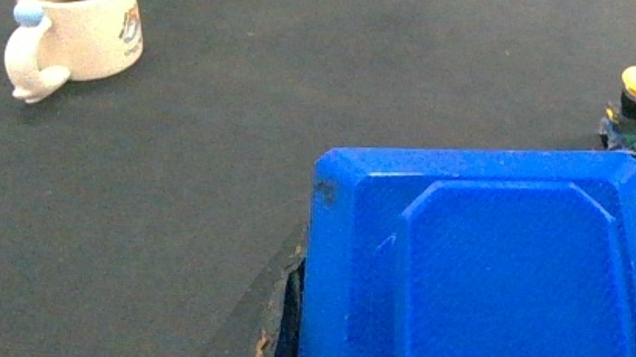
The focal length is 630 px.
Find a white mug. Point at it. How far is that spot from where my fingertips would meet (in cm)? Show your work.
Where the fingertips would meet: at (462, 245), depth ≈ 10.0 cm
White mug: at (75, 20), depth ≈ 53.8 cm
Ahead = object depth − fingertip depth = 53.8 − 10.0 = 43.8 cm
Right of the fingertips ≈ -29.5 cm
Down from the fingertips ≈ -9.4 cm
Total distance = √(ahead² + right² + down²) = √(43.8² + (-29.5)² + (-9.4)²) = 53.6 cm
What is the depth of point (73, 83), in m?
0.576
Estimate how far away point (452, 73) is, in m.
0.661
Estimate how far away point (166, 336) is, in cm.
39.0
